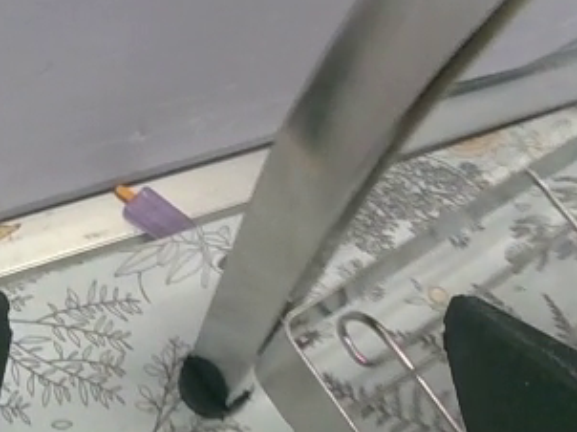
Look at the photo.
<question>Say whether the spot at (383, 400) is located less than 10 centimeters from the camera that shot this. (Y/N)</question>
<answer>N</answer>
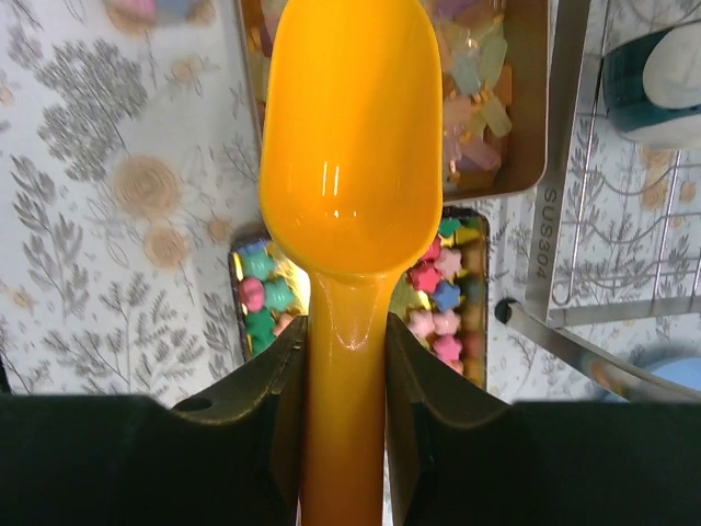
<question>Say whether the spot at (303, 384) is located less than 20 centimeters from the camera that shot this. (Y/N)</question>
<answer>Y</answer>
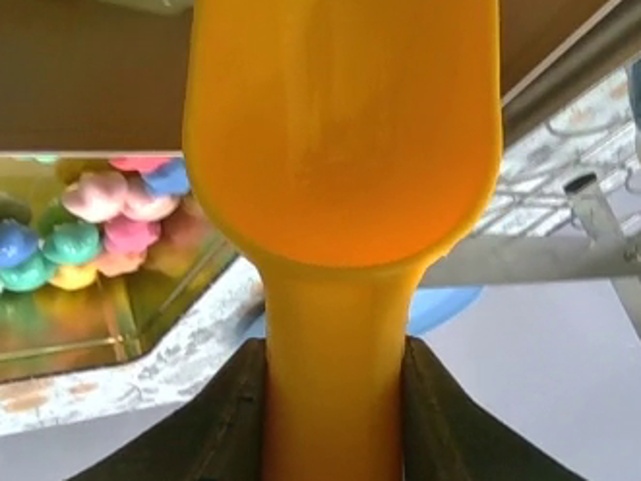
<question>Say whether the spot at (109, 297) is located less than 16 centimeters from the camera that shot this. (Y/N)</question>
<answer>N</answer>
